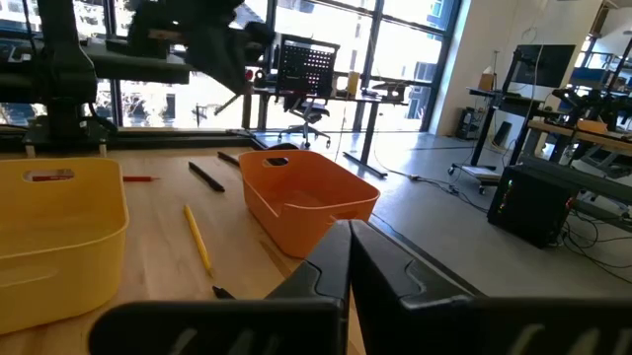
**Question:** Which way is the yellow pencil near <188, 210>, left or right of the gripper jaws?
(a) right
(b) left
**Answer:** (b) left

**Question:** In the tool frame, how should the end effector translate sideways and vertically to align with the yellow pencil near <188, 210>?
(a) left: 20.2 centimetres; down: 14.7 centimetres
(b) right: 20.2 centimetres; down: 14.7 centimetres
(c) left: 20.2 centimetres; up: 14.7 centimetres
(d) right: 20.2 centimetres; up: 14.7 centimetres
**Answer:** (a) left: 20.2 centimetres; down: 14.7 centimetres

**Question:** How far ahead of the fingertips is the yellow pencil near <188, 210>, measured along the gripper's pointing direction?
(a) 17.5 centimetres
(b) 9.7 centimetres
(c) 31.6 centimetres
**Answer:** (c) 31.6 centimetres

